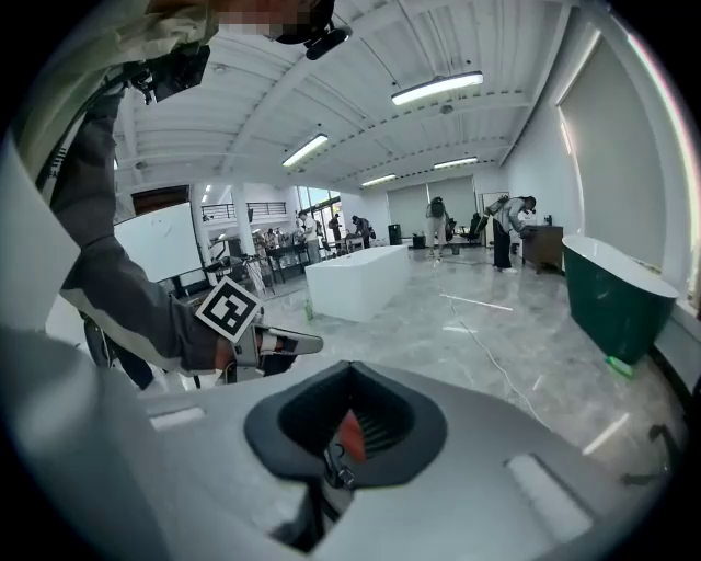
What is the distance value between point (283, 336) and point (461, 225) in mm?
6507

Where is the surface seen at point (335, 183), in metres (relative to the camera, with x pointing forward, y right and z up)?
(5.038, -0.540, 3.231)

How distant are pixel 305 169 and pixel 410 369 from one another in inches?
173.30

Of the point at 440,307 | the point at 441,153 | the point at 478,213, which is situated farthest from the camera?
the point at 478,213

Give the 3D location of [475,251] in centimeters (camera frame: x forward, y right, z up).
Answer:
(409.7, 360.7, 83.1)

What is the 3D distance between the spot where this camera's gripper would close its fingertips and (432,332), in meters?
1.339

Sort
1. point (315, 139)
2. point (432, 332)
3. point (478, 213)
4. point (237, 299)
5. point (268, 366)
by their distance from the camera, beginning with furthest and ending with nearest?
1. point (478, 213)
2. point (315, 139)
3. point (432, 332)
4. point (268, 366)
5. point (237, 299)

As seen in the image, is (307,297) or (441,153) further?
(441,153)

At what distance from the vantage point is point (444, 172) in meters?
4.530

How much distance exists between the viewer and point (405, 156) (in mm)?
3770

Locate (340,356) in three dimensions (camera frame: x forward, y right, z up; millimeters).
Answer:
(1140, -86, -562)

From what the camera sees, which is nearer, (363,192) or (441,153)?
(441,153)

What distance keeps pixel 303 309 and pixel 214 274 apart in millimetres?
2550

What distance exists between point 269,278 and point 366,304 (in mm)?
3145

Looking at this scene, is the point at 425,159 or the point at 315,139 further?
the point at 425,159

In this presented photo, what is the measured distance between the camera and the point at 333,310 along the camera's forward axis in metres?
1.754

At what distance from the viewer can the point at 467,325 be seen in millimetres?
1177

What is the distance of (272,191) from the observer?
5059mm

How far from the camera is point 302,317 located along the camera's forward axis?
1.883m

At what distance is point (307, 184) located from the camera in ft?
14.257

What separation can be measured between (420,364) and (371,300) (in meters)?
0.791

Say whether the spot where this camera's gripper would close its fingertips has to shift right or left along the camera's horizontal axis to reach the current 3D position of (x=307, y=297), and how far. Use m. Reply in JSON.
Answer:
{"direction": "left", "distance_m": 0.703}

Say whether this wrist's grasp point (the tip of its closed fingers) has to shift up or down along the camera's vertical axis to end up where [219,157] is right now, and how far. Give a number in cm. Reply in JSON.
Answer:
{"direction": "up", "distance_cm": 248.6}

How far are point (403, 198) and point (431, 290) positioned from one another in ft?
14.343

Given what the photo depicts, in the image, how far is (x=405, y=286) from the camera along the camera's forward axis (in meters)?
2.343

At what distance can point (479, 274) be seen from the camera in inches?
90.25

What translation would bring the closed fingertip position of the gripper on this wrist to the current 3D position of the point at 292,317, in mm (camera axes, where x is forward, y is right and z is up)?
(1821, -714, -403)
